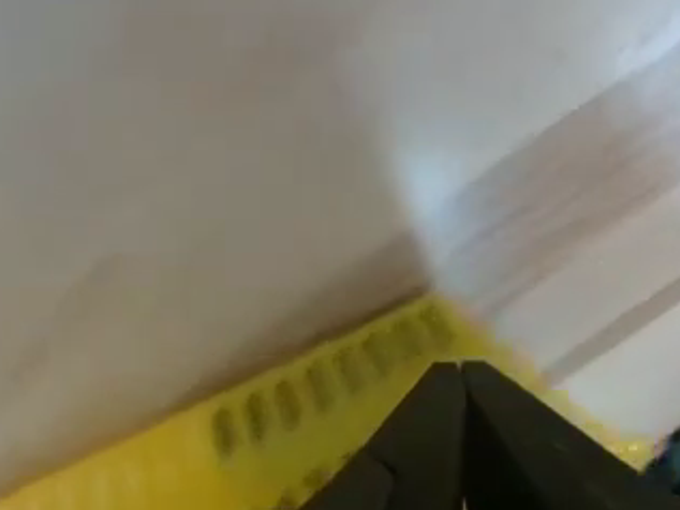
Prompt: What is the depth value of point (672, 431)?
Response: 29.7 centimeters

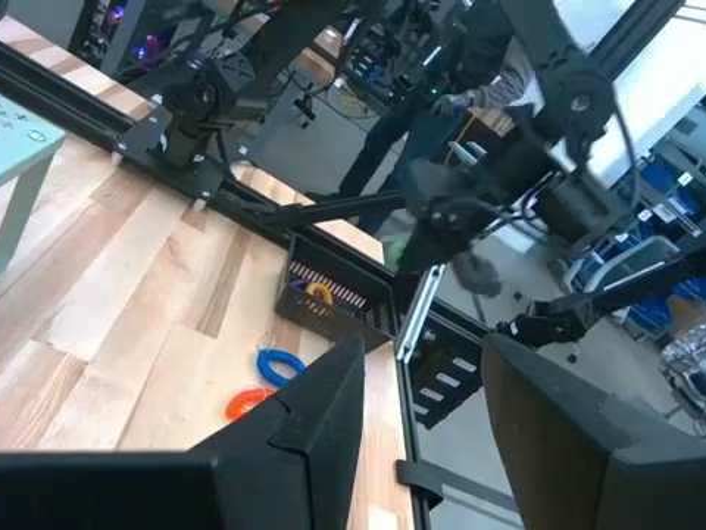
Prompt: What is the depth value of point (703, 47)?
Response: 339.1 centimeters

